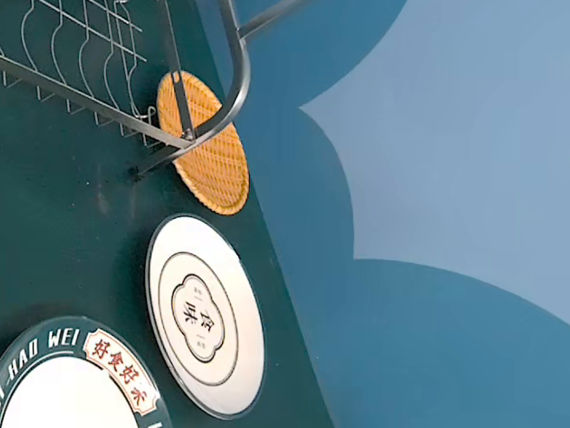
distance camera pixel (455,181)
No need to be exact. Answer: 81 centimetres from the camera.
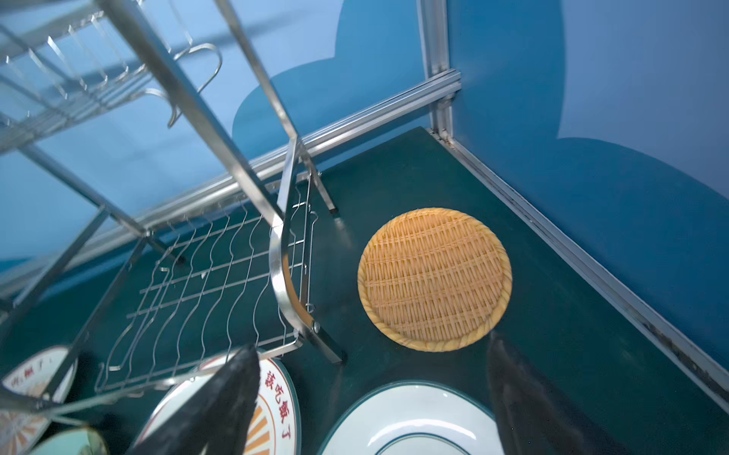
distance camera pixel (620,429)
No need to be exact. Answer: 20 centimetres from the camera.
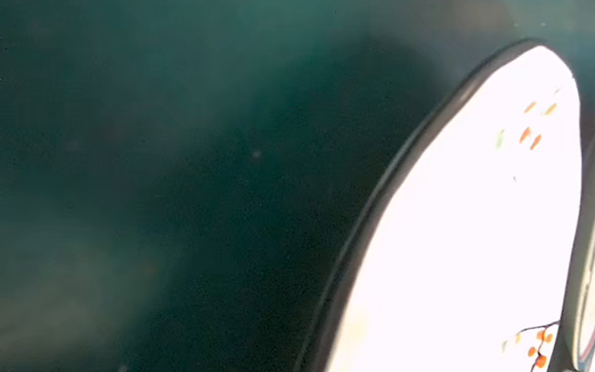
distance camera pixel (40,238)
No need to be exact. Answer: 6 centimetres from the camera.
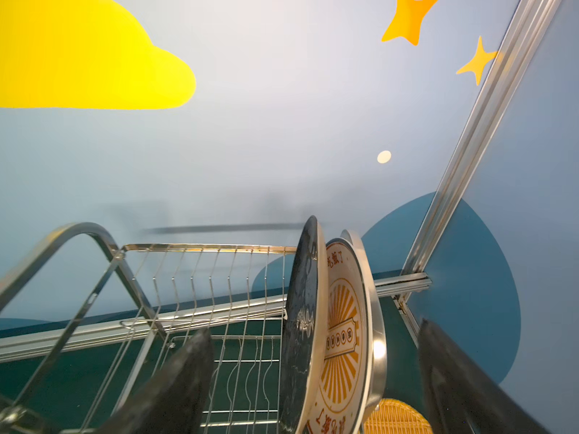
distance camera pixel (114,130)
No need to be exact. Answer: 34 centimetres from the camera.
